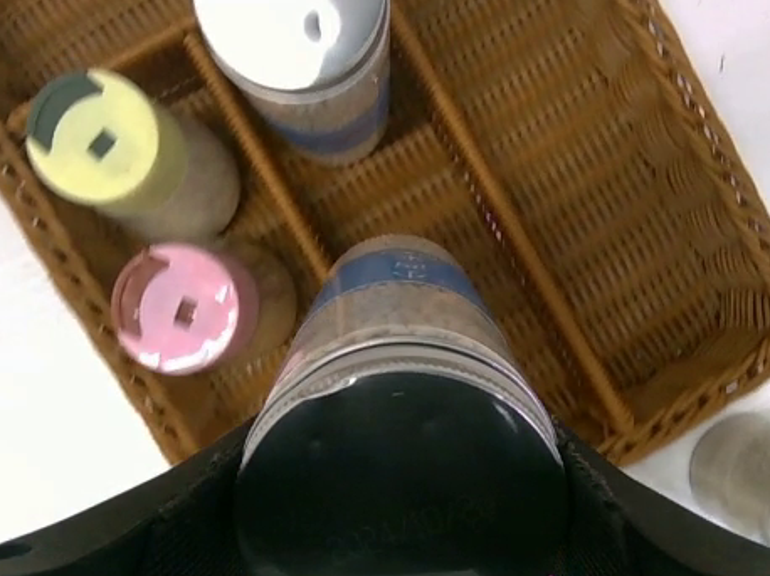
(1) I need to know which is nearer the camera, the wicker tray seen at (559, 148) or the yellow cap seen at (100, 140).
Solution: the yellow cap
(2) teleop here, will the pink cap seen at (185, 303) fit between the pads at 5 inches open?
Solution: yes
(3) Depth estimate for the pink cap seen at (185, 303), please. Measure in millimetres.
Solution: about 239 millimetres
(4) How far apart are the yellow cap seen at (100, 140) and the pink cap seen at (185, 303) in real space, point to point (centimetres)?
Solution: about 6.5 centimetres
